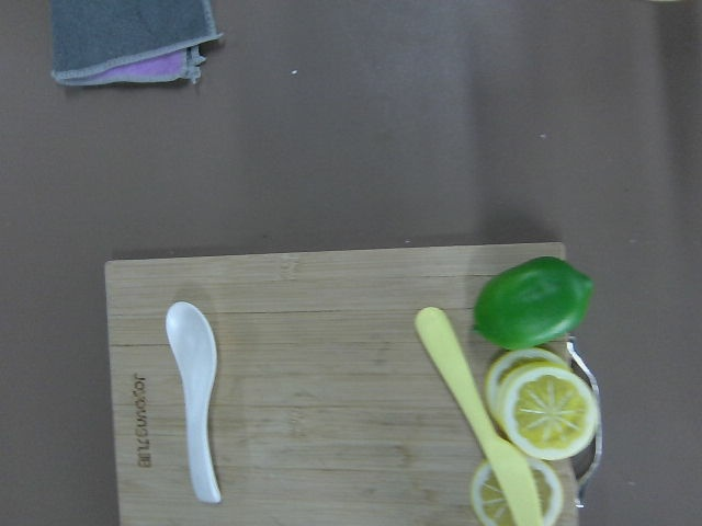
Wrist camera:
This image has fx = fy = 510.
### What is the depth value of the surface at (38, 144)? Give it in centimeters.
approximately 40.4 cm

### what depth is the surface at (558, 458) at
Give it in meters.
approximately 0.318 m

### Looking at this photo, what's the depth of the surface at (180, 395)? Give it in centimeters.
approximately 37.3 cm

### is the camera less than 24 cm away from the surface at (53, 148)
no

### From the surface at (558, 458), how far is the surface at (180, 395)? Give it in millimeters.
approximately 263 mm

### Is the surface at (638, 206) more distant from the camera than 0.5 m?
no

